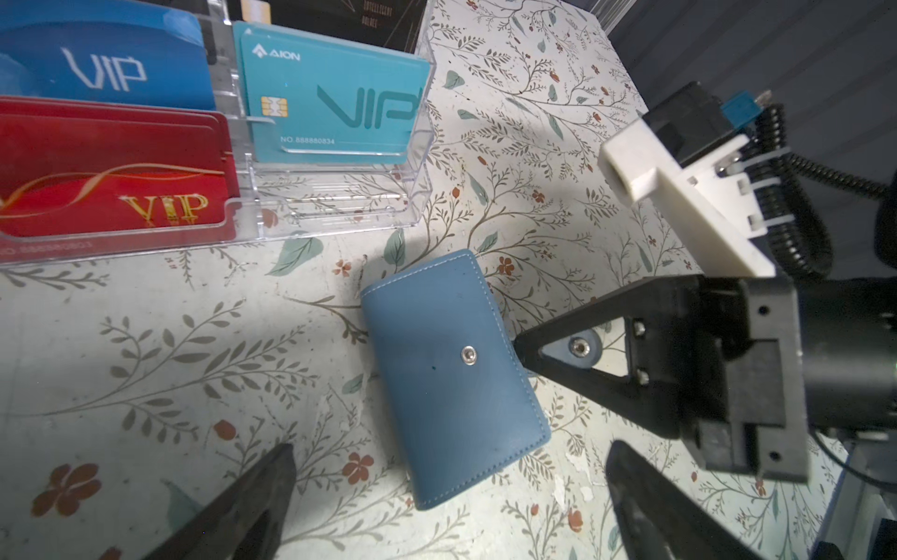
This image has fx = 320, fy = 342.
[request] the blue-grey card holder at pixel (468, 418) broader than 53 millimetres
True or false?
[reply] True
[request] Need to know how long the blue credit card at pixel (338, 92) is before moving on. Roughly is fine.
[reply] About 87 millimetres
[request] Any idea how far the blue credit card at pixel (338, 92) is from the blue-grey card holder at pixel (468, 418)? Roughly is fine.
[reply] About 167 millimetres
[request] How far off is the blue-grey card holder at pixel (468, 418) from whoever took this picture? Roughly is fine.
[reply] About 154 millimetres
